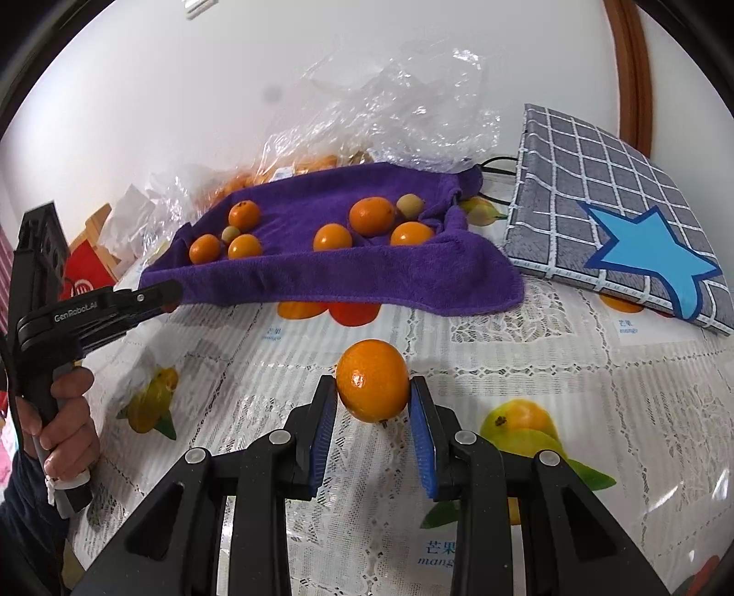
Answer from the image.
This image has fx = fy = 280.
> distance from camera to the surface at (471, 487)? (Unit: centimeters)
5.6 cm
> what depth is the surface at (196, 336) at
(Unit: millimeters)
210 mm
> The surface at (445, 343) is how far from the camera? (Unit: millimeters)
159 mm
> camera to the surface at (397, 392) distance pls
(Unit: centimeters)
11.2 cm
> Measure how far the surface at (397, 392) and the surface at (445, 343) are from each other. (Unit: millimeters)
59 mm
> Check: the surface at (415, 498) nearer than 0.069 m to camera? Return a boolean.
false
